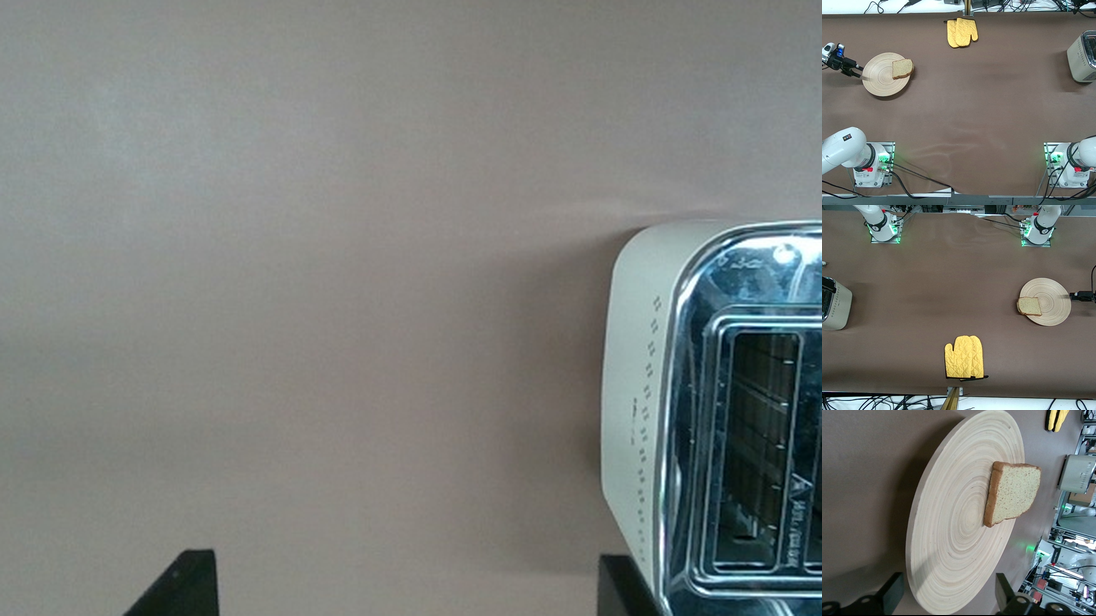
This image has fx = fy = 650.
Report the depth value at the point at (389, 168).
A: 510 mm
B: 1112 mm
-> A
What's the depth to the toaster at (788, 431)?
A: 184 mm
B: 336 mm
-> B
Which one is deeper in the image, the point at (765, 449) or the point at (452, 459)?
A: the point at (765, 449)
B: the point at (452, 459)
-> B
Which of the point at (528, 166) and the point at (724, 296) is at the front, depth-wise?
A: the point at (528, 166)
B: the point at (724, 296)
-> B
Length of the straight line joining the toaster at (788, 431) and the point at (354, 26)?
A: 407 mm
B: 197 mm
C: 96 mm
D: 46 mm
-> A
